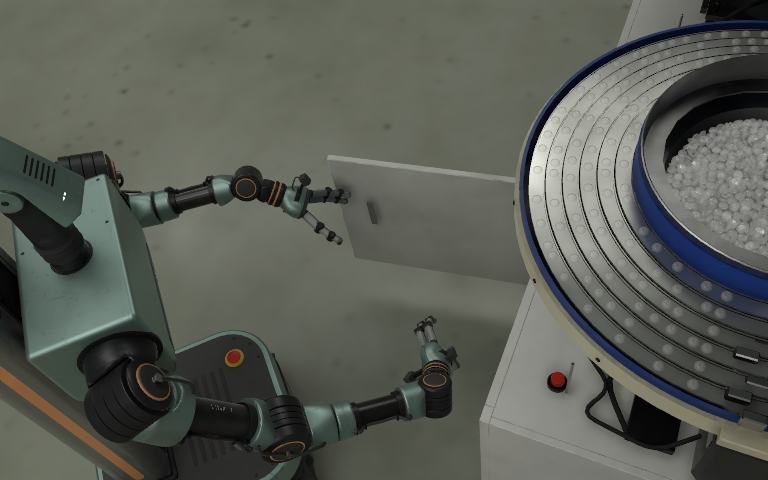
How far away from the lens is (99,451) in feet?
4.648

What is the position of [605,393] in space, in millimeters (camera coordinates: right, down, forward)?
(382, 265, 1239)

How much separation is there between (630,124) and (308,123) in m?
1.566

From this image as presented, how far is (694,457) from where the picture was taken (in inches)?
45.90

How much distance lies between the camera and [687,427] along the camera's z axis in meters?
1.214

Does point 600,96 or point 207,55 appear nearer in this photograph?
point 600,96

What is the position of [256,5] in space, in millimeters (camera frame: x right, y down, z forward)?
(-530, -975, 2985)

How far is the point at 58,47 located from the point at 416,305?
77.74 inches

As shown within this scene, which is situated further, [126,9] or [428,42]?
[126,9]

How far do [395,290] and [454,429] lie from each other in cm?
45.4

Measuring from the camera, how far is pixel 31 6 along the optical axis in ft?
10.431

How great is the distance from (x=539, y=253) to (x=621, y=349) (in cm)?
20.3

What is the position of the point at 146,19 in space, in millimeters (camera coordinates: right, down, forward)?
(-1000, -929, 3022)

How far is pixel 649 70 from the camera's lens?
1245 millimetres

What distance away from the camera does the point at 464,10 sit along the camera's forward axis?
2804mm

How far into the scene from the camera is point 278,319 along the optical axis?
2.112 m

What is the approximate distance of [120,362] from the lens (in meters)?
1.064

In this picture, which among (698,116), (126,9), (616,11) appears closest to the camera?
(698,116)

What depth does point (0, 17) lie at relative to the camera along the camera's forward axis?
316.0cm

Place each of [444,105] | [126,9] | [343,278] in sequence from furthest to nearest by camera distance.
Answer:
[126,9] → [444,105] → [343,278]

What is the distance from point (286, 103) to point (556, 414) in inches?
67.87

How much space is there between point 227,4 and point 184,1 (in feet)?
0.664

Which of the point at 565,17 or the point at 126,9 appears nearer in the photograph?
the point at 565,17
